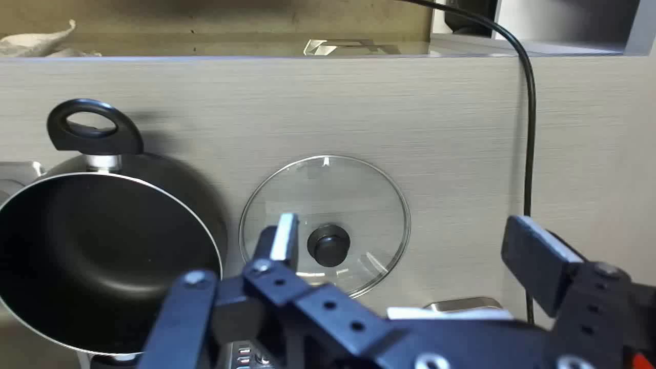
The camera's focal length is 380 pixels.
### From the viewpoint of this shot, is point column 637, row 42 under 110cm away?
yes

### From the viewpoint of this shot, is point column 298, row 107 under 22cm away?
no

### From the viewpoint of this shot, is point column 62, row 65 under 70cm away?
yes

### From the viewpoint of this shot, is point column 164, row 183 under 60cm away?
yes

